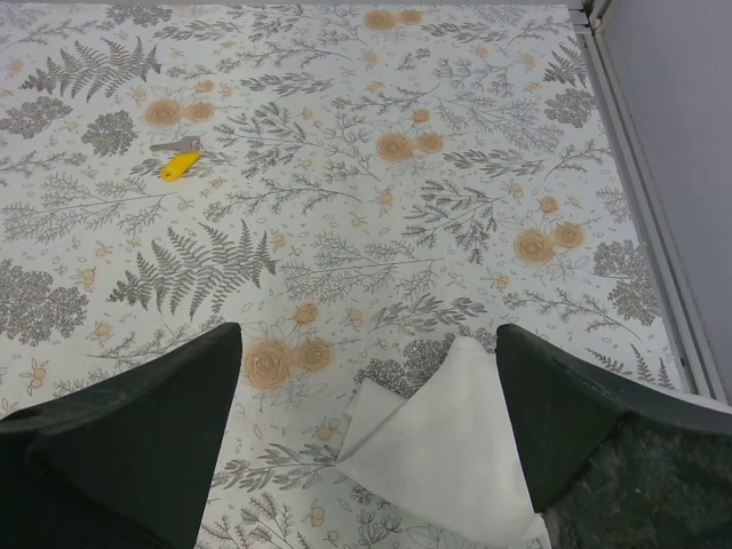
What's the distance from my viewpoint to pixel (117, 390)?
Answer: 3.5 in
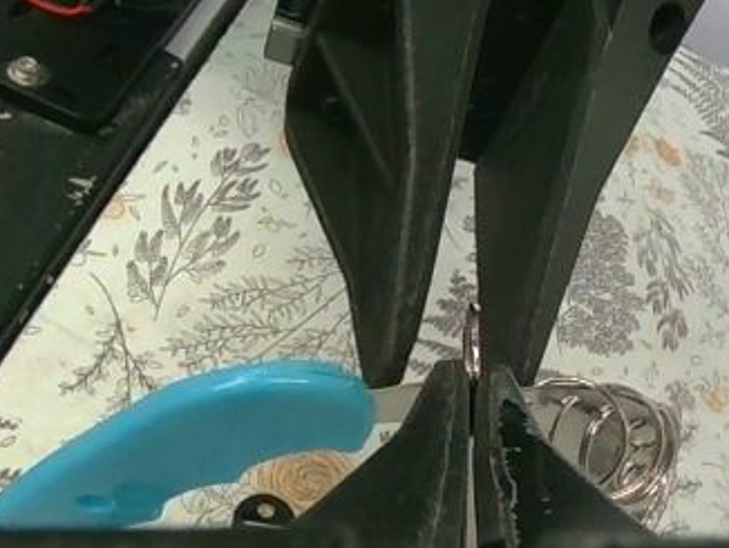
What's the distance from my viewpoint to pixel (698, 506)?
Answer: 15.1 in
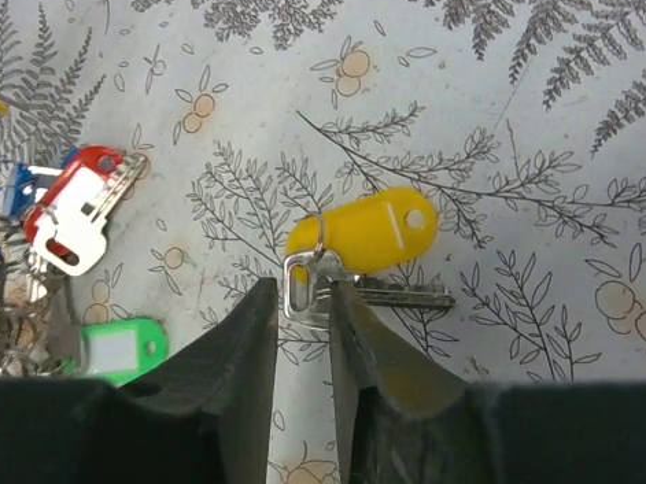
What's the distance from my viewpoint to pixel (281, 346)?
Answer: 6.7 in
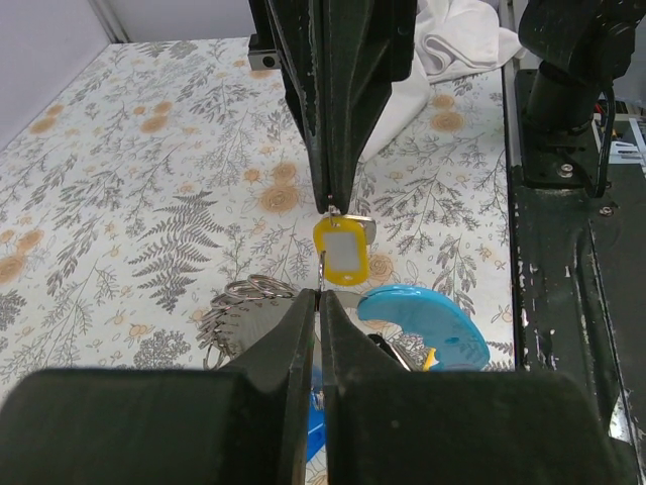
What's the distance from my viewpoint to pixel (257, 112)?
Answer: 21.1 in
